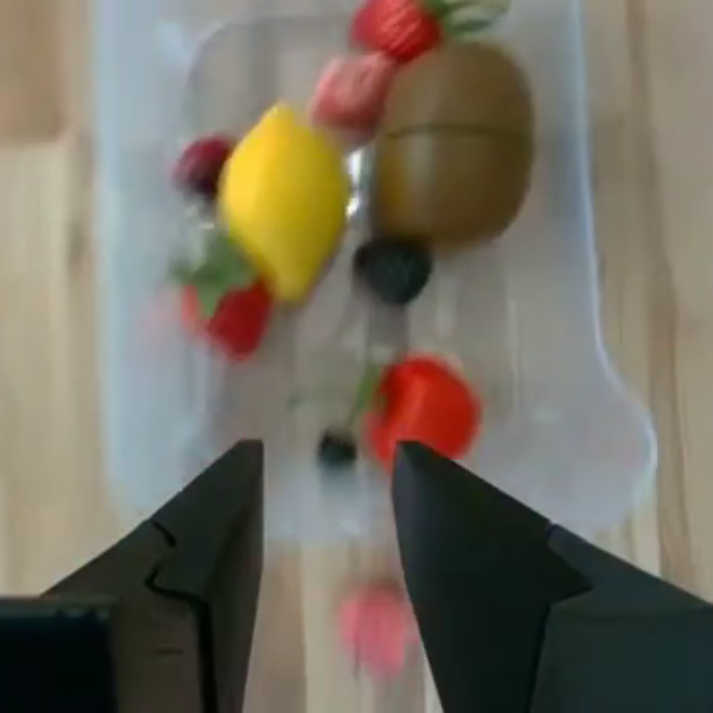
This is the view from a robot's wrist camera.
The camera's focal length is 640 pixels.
Which sideways error, right or left from the camera's view, does the gripper have when the brown kiwi is the reference? left
Counting the yellow lemon and the brown kiwi, how many lie further left in the image than the brown kiwi: one or none? one
If a waterline drawn on the image rose steadily from its bottom edge, which of the dark blackberry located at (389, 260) or the brown kiwi would it reach last? the brown kiwi
